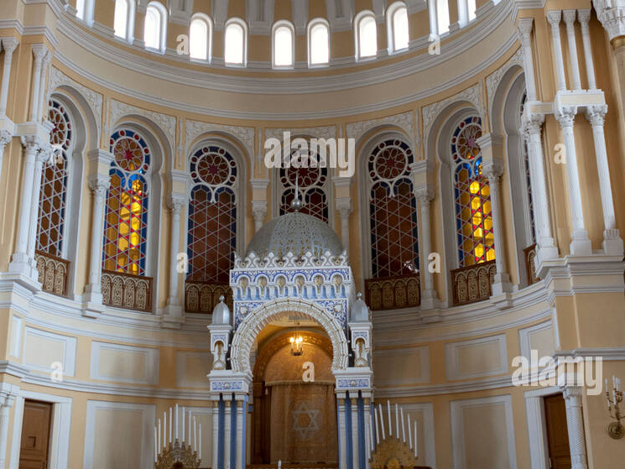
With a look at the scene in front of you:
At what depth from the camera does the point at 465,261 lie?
16.3 meters

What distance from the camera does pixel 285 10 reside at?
19.1 metres

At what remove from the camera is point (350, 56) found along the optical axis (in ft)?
60.9

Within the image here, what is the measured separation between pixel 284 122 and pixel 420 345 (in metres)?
5.76

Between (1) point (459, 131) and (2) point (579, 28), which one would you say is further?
(1) point (459, 131)

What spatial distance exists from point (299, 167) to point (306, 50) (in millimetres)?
2820

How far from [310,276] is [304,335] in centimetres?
167

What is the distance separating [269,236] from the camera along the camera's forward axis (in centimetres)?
1556

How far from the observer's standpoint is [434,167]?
55.6ft

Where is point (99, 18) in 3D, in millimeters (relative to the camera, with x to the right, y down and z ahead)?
(-4366, -4436, 16913)

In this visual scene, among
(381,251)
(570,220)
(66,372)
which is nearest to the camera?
(570,220)

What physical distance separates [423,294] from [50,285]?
22.6 feet

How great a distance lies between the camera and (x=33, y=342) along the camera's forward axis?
13869mm

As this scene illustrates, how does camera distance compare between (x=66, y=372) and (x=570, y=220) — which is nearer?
(x=570, y=220)

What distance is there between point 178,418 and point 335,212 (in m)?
5.23

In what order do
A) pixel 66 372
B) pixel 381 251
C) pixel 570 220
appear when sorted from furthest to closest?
pixel 381 251
pixel 66 372
pixel 570 220

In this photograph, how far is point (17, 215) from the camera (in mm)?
13141

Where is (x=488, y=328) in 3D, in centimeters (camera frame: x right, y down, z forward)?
(314, 167, 1502)

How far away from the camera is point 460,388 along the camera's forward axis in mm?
15179

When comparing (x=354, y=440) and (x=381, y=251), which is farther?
(x=381, y=251)

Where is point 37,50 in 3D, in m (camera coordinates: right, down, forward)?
(-4.53, -3.03, 13.63)

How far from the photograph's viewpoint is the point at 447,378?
15485 millimetres

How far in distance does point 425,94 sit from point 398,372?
569 centimetres
